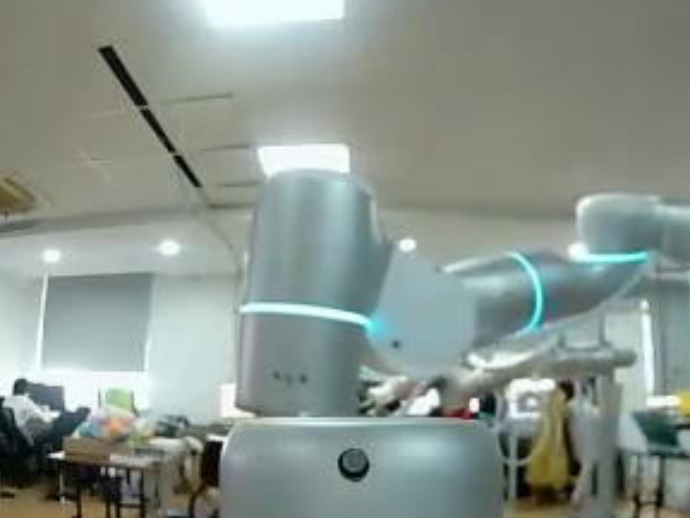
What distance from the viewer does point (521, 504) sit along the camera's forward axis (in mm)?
3832

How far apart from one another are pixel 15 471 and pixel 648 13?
19.674 ft

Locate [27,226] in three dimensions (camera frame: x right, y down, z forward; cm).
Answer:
(-295.6, -41.2, 408.5)

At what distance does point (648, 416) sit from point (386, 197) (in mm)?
2627

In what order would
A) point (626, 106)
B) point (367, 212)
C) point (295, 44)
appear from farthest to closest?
1. point (626, 106)
2. point (295, 44)
3. point (367, 212)

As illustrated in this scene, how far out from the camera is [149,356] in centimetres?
484.8

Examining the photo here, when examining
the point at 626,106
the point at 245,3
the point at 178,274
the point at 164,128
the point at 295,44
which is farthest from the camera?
the point at 178,274

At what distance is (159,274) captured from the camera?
5.15 metres

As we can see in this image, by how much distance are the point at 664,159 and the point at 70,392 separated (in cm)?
586.3

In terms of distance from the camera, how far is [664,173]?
3332mm

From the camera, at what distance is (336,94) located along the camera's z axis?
2.76m

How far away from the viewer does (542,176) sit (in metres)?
3.62

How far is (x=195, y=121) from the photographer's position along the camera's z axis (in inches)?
115.72

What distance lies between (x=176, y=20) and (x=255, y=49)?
433 millimetres

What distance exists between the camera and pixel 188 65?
240.9 centimetres

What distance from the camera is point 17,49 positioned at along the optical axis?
6.561 ft

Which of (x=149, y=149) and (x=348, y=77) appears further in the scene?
(x=149, y=149)

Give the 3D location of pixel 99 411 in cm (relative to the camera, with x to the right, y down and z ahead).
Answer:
(-115.4, 66.6, 208.8)

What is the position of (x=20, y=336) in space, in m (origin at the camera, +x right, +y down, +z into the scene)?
(-3.789, 0.750, 4.990)

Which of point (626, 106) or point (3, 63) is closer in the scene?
point (3, 63)

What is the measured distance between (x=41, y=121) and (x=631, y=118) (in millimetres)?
3606

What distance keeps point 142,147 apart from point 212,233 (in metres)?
1.44

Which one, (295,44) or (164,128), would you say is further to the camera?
(164,128)
